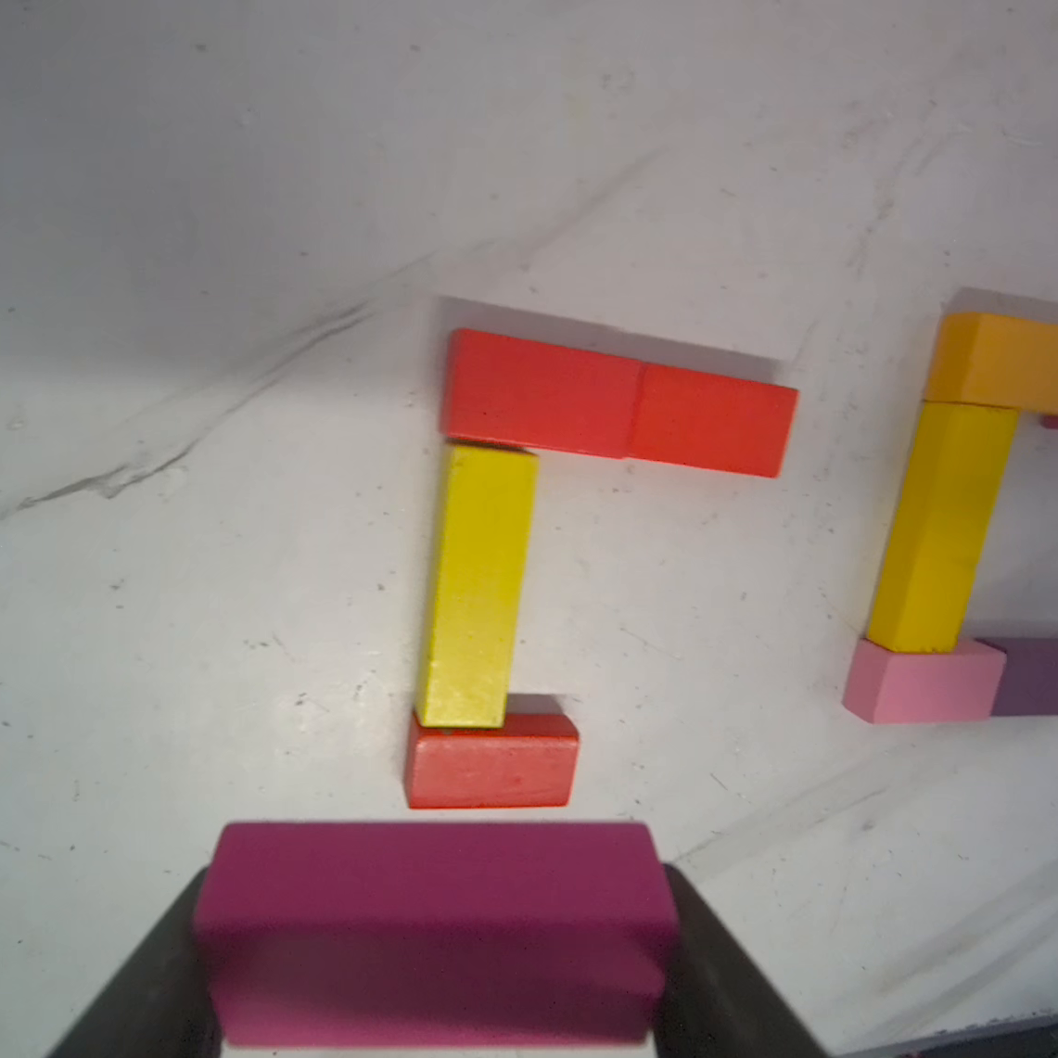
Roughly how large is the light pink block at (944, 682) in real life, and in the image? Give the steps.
Physical size ≈ 6.4 cm
Endpoints: (848, 681), (1000, 683)
Size in the image = √((1000 − 848)² + (683 − 681)²) = 152 px
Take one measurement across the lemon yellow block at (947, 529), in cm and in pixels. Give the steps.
Physical size ≈ 3.3 cm
Endpoints: (895, 516), (983, 538)
Size in the image = √((983 − 895)² + (538 − 516)²) = 91 px
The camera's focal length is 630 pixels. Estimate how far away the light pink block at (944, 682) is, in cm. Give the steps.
Depth = focal length × physical size / size in the image = 630 × 6.4 / 152 = 26.5 cm
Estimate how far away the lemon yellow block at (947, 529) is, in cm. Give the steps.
Depth = focal length × physical size / size in the image = 630 × 3.3 / 91 = 22.8 cm
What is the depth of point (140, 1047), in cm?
6.5
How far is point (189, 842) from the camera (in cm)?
22.0
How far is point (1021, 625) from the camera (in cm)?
27.7
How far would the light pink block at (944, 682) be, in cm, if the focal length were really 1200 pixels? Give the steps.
Depth = focal length × physical size / size in the image = 1200 × 6.4 / 152 = 50.5 cm
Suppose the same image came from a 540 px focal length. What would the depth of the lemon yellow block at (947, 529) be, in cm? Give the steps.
Depth = focal length × physical size / size in the image = 540 × 3.3 / 91 = 19.6 cm
